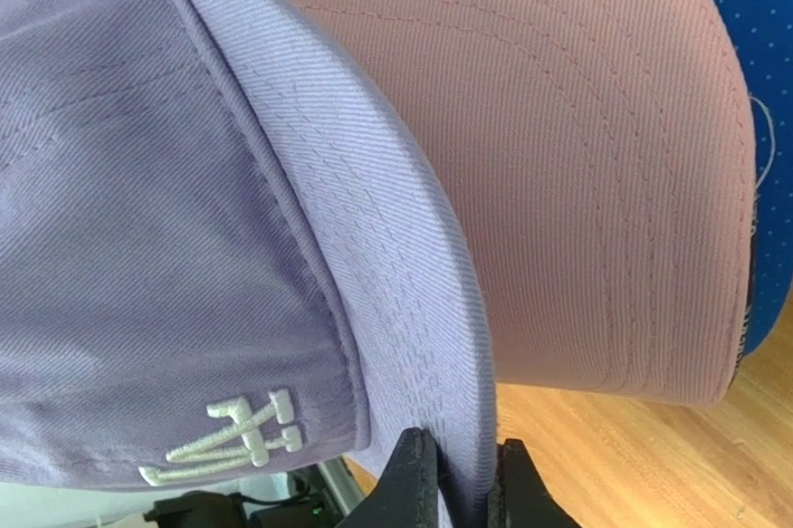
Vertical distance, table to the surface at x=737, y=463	0 mm
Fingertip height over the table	134 mm
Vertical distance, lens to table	207 mm
